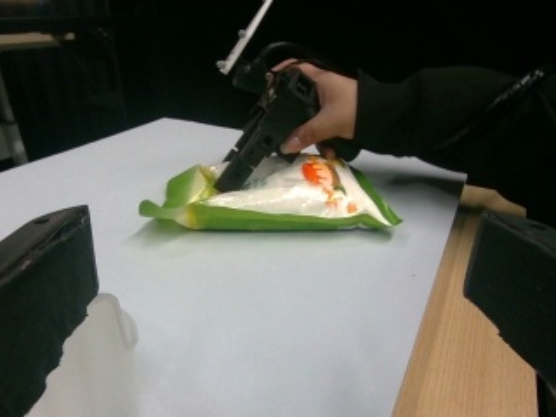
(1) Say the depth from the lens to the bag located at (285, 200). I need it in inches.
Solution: 13.2
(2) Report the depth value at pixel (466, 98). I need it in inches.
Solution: 13.7
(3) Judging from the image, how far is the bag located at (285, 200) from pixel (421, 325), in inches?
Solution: 5.8
